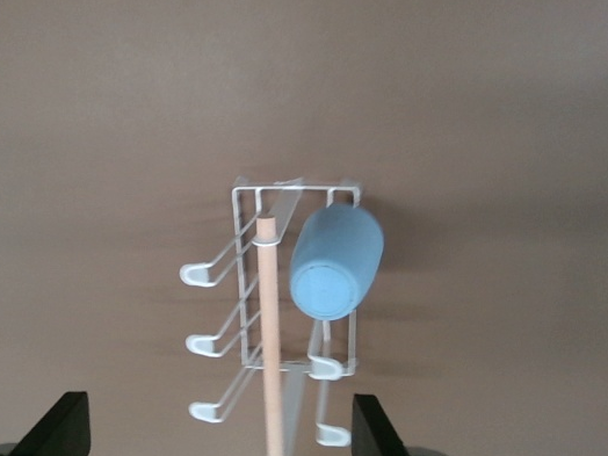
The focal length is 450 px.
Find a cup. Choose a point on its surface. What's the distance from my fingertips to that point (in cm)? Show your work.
Where the fingertips would meet: at (220, 421), depth ≈ 16.4 cm
Cup: at (337, 265), depth ≈ 33.2 cm
Forward = object depth - fingertip depth = 33.2 - 16.4 = 16.8 cm
Right of the fingertips ≈ 7.6 cm
Down from the fingertips ≈ -5.2 cm
Straight-line distance = √(forward² + right² + down²) = √(16.8² + 7.6² + (-5.2)²) = 19.2 cm
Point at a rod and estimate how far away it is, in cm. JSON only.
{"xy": [268, 339], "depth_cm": 34.9}
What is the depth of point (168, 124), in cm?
49.2
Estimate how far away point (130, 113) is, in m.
0.50
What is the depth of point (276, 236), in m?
0.32
